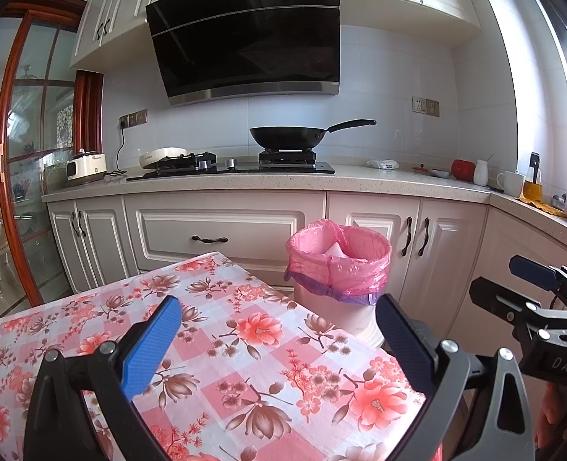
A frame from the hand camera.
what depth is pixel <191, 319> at 37.2 cm.
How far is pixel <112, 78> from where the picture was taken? 110.2 cm.
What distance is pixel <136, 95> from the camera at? 113.8 cm.
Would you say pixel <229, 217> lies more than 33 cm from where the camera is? Yes.
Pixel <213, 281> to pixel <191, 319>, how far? 13.2 cm.
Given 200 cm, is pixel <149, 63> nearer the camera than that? Yes.
